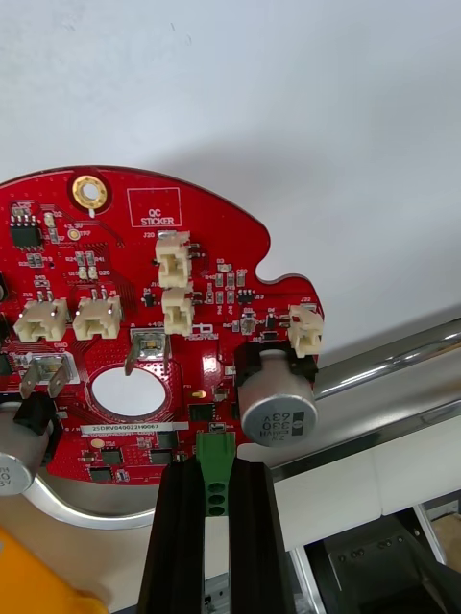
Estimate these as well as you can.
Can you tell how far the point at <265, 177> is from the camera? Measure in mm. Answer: 131
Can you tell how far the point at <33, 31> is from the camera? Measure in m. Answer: 0.10
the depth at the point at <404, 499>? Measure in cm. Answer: 25
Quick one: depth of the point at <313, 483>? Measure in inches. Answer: 9
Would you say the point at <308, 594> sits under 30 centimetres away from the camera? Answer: no
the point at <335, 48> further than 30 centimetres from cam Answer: no
